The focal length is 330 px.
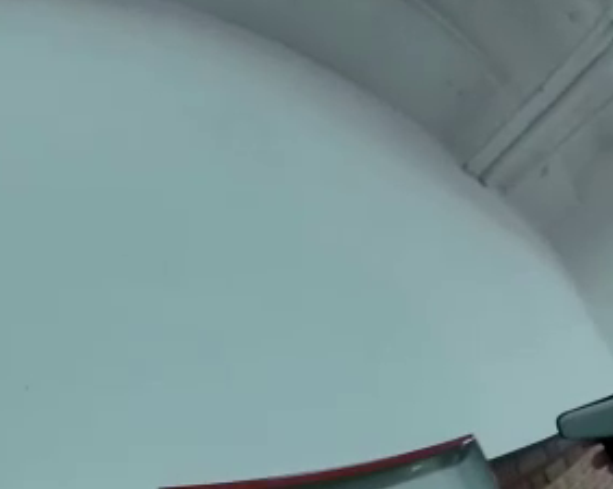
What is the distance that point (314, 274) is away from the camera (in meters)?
0.413

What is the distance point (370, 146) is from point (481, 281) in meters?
0.482

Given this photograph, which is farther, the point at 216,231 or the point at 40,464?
the point at 216,231

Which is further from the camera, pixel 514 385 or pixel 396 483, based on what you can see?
pixel 514 385

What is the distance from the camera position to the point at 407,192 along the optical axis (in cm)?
88.9

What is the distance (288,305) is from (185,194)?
7.24 inches

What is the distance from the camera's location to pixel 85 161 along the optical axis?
0.348 m

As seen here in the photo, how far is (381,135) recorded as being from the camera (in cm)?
118.6

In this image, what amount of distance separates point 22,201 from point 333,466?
1.281ft

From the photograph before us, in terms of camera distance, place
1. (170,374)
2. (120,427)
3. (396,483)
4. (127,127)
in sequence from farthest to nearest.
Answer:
1. (127,127)
2. (396,483)
3. (170,374)
4. (120,427)

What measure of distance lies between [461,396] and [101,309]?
46.7 centimetres

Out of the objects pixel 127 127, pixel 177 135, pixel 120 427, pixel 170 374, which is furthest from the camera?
pixel 177 135

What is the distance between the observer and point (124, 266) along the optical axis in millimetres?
275

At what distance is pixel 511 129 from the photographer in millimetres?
1737

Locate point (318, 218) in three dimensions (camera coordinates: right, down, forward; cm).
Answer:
(1.8, -4.0, 52.2)

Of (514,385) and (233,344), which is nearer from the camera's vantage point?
(233,344)

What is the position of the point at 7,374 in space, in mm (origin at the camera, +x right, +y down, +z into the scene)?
(-204, 73, 158)

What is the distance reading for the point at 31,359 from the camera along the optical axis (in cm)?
17.5

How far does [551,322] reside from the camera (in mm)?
1054

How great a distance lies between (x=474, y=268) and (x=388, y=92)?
132.6 centimetres

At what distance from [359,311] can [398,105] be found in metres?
1.766

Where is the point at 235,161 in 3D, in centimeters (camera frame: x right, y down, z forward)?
(-10.4, -12.8, 51.1)

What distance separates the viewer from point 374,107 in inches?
60.40
